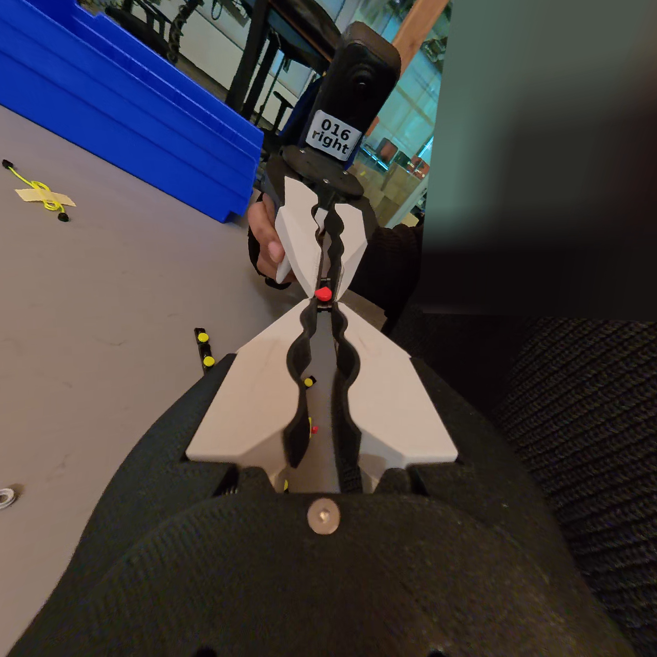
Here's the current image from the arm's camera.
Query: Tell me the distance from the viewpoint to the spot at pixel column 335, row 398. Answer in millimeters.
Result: Roughly 283 millimeters
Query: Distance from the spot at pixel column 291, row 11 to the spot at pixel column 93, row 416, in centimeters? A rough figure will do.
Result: Roughly 165 centimeters
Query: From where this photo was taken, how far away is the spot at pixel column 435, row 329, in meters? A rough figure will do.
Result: Roughly 0.27 meters
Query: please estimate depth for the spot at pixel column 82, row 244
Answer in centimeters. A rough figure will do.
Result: Roughly 23 centimeters
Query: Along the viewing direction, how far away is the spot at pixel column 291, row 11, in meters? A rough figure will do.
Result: Roughly 1.12 meters
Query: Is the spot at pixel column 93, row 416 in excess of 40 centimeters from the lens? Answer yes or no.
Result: No
